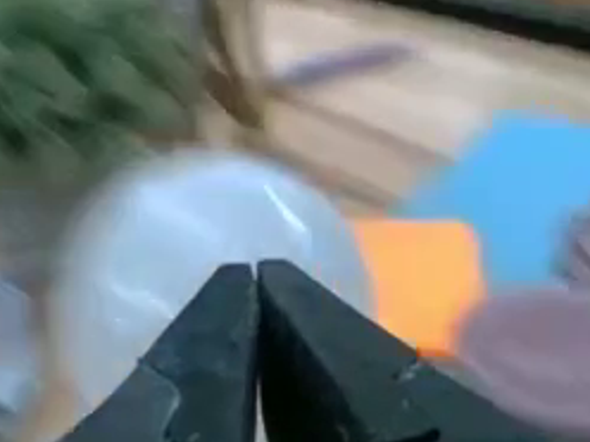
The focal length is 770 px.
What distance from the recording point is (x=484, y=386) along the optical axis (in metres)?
0.235

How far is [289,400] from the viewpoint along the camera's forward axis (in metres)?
0.090

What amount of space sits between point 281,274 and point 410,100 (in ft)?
1.257

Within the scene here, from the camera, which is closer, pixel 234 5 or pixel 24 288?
pixel 24 288

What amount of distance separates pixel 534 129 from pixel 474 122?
33mm

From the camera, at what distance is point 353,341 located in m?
0.081

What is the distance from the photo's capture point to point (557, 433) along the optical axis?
223 mm

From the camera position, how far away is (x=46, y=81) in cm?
30.0

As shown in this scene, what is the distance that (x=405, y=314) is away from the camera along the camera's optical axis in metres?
0.306

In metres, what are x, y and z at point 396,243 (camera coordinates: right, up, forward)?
(0.042, -0.009, 0.341)

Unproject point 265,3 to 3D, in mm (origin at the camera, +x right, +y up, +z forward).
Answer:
(-25, 180, 633)

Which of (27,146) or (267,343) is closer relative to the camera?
(267,343)

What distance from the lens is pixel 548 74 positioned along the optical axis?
47.8cm

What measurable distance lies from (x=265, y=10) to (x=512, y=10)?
19.3cm

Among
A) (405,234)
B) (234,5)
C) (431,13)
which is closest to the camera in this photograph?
(405,234)

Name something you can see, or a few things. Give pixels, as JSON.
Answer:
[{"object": "globe", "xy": [177, 257]}]

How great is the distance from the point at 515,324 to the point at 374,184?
0.162 m

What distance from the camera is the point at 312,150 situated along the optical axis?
1.426 feet
